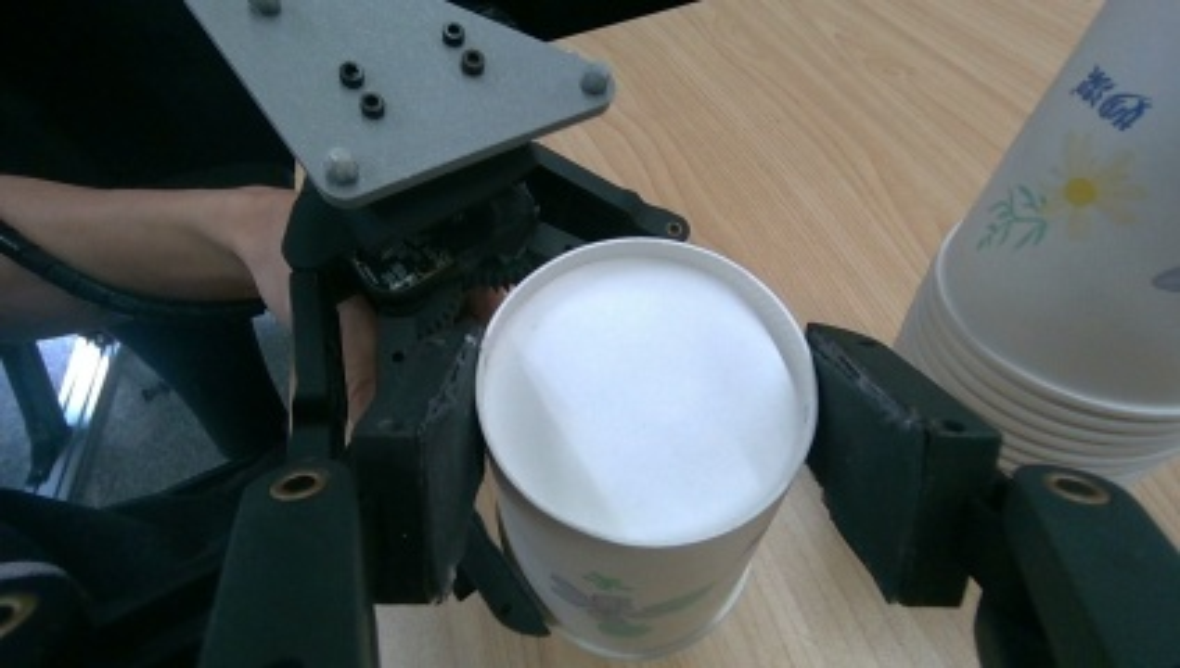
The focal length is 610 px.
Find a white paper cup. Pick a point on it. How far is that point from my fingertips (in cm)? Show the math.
Where the fingertips would meet: pixel (636, 368), depth ≈ 11.2 cm
White paper cup: pixel (644, 382), depth ≈ 9.2 cm
Forward = object depth - fingertip depth = 9.2 - 11.2 = -2.0 cm
Right of the fingertips ≈ 0.0 cm
Down from the fingertips ≈ 0.1 cm
Distance = √(forward² + right² + down²) = √((-2.0)² + 0.0² + 0.1²) = 2.0 cm
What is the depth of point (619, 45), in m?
0.466
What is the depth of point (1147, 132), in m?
0.101
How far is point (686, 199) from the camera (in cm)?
34.3
